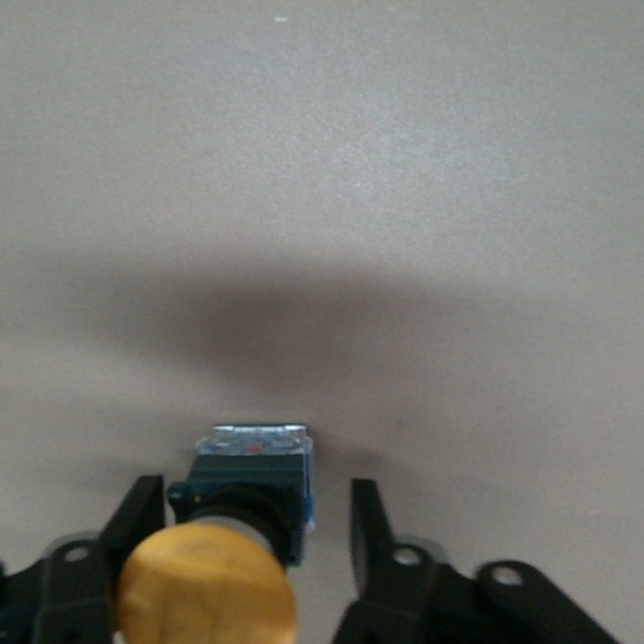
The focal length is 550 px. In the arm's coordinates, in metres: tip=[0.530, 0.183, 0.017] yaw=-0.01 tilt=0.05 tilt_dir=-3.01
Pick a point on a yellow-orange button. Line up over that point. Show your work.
Yellow-orange button: pixel (213, 595)
Spot straight below the gripper: (260, 508)
Error right in the image ~ -0.003 m
Error up in the image ~ 0.009 m (measured parallel to the ground, though from here the point appears below the landing spot)
Image right, in the arm's axes = (cos(yaw), sin(yaw)) = (cos(-0.01), sin(-0.01)) = (1.000, -0.010)
Image up, in the arm's axes = (-sin(yaw), cos(yaw)) = (0.010, 1.000)
Move = error right * image right + error up * image up = -0.003 * (1.000, -0.010) + 0.009 * (0.010, 1.000) = (-0.003, 0.009) m
New position = tip + move = (0.530, 0.183) + (-0.003, 0.009) = (0.527, 0.192) m
Length of the move = sqrt((-0.003)**2 + 0.009**2) = 0.009 m
Lined up already (within 0.02 m)? 0.009 < 0.02, so yes
